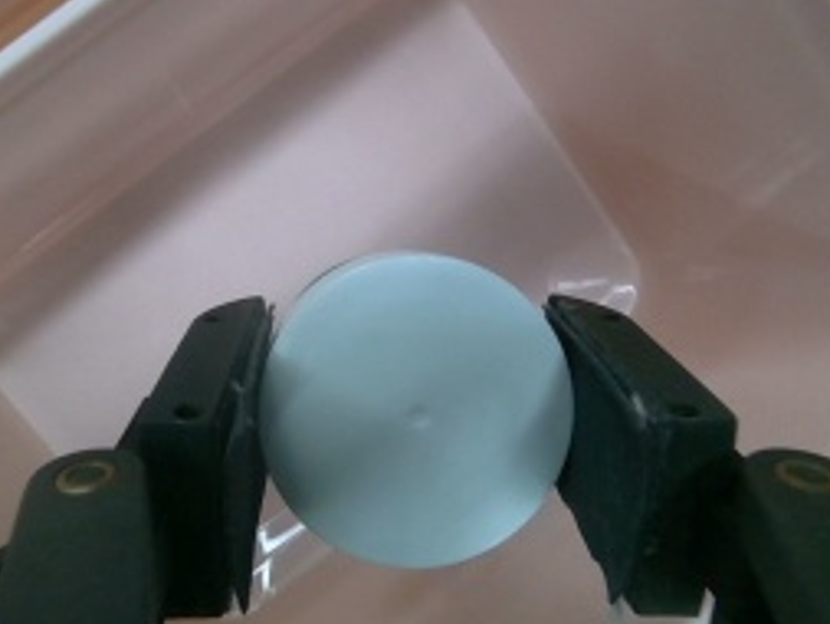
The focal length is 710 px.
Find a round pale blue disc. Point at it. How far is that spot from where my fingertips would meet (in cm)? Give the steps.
Where the fingertips would meet: at (398, 356), depth ≈ 11.4 cm
Round pale blue disc: at (418, 399), depth ≈ 8.0 cm
Forward = object depth − fingertip depth = 8.0 − 11.4 = -3.4 cm
Right of the fingertips ≈ -0.1 cm
Down from the fingertips ≈ 0.3 cm
Distance = √(forward² + right² + down²) = √((-3.4)² + (-0.1)² + 0.3²) = 3.4 cm
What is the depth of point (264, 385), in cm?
8.6
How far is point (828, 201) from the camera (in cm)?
16.1
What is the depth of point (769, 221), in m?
0.183
